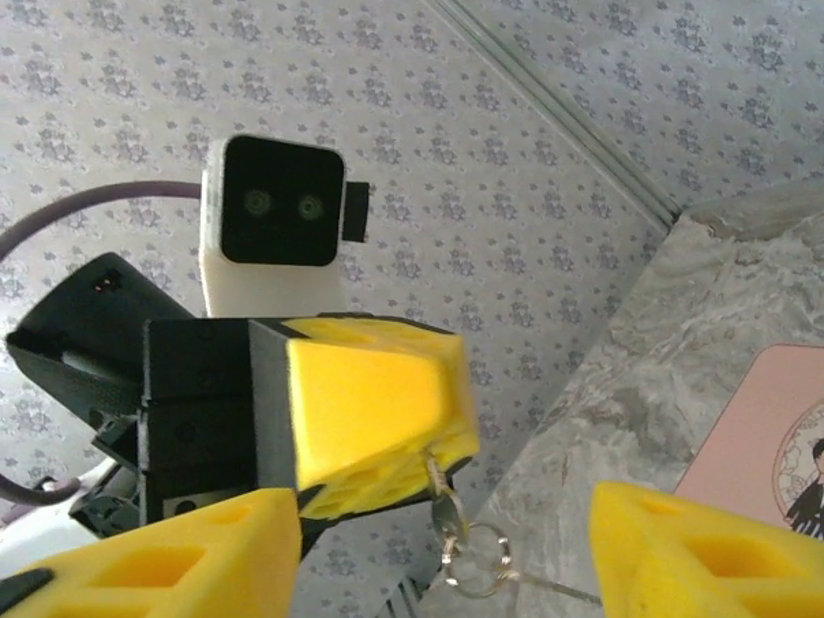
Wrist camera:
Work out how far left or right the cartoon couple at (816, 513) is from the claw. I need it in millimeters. right: 215
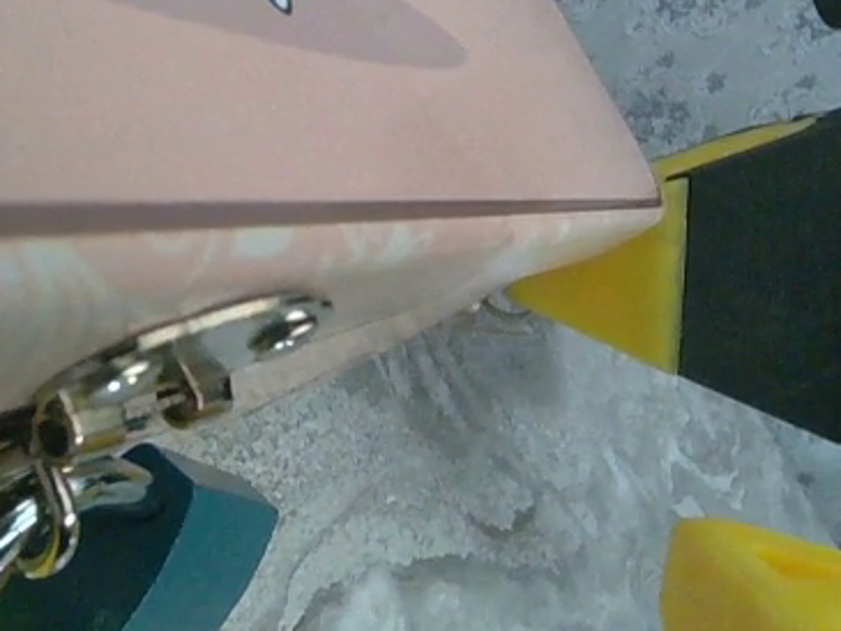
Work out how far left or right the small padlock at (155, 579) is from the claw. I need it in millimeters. left: 19
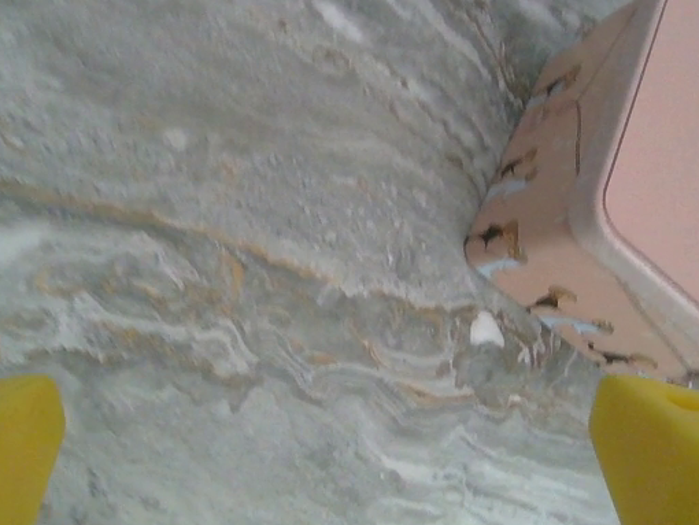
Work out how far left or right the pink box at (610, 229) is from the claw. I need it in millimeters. right: 110
